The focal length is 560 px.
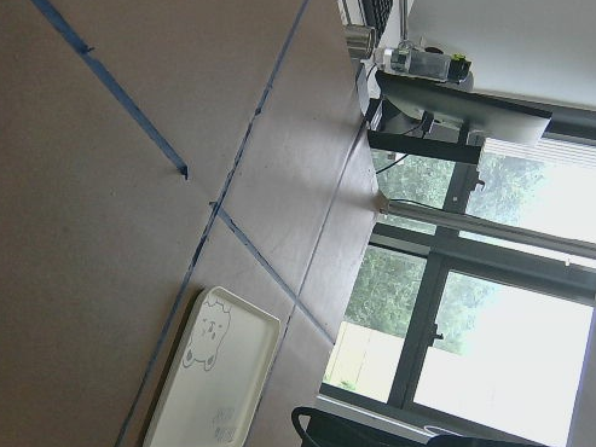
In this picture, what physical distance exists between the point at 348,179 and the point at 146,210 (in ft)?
2.238

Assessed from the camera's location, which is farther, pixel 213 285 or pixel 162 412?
pixel 213 285

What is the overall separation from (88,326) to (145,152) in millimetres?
163

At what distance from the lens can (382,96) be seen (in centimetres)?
123.2

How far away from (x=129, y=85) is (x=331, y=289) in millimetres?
826

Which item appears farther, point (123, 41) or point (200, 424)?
point (200, 424)

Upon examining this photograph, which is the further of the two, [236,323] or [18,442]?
[236,323]

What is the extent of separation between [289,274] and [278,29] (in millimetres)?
409

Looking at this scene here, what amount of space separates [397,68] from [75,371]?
49.21 inches

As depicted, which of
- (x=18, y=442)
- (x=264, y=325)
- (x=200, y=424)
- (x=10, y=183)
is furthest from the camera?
(x=264, y=325)

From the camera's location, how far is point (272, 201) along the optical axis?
0.817m

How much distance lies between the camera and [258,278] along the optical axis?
828 millimetres

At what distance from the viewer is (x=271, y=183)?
2.618 feet

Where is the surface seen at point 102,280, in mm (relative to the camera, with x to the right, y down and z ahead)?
(-173, 51, 500)

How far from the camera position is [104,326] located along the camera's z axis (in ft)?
1.697

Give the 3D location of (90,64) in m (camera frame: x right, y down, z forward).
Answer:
(-0.156, -0.119, 0.432)

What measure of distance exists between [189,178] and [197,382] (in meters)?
0.279

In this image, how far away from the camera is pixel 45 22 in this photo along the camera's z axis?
0.386 metres

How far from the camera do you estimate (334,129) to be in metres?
1.004

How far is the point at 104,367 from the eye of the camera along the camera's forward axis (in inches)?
20.90

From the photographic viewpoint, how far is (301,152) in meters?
0.882

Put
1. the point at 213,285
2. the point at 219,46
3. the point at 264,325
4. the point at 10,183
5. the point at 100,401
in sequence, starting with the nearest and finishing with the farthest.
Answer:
the point at 10,183 < the point at 100,401 < the point at 219,46 < the point at 213,285 < the point at 264,325

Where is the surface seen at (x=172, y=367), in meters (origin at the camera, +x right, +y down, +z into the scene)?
(-0.144, 0.166, 0.642)
